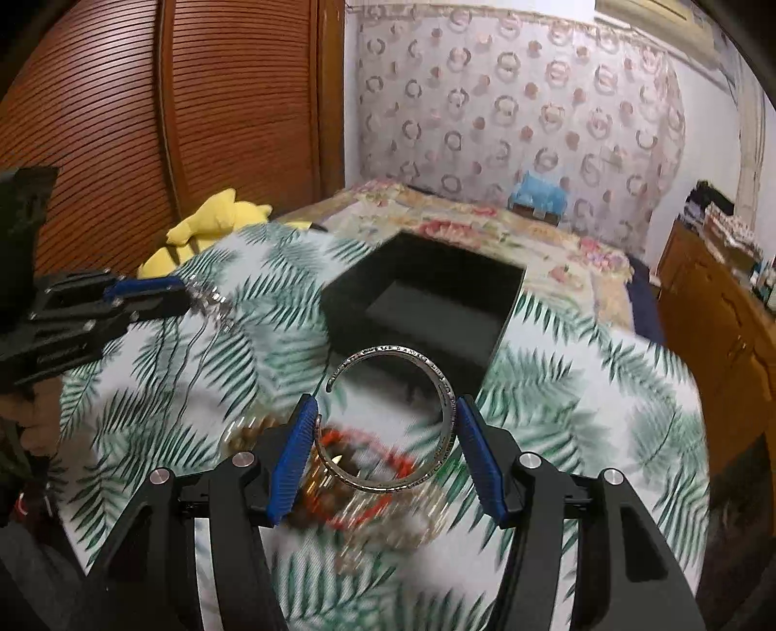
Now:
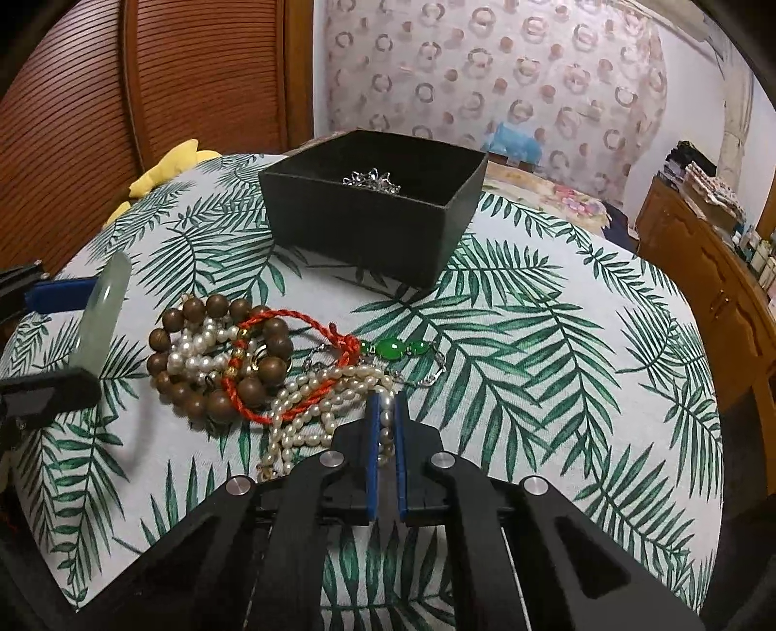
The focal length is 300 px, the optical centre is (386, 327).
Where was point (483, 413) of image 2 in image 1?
hidden
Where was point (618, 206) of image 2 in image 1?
[640, 255]
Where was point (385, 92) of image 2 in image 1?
[415, 139]
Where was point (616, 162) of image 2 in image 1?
[639, 208]
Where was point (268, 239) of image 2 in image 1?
[324, 344]
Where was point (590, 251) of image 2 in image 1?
[609, 349]
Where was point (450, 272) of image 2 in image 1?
[486, 391]
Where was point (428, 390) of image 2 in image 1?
[463, 503]
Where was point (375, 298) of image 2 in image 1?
[424, 416]
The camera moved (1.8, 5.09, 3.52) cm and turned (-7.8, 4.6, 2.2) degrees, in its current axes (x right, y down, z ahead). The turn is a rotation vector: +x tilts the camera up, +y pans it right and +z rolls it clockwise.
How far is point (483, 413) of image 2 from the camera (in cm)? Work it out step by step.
In image 1: hidden, so can't triangulate
Depth by eye: about 13.0 cm
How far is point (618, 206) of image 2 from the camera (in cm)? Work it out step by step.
In image 1: (640, 255)
Lens distortion: too large to triangulate
Depth by eye: about 142.3 cm
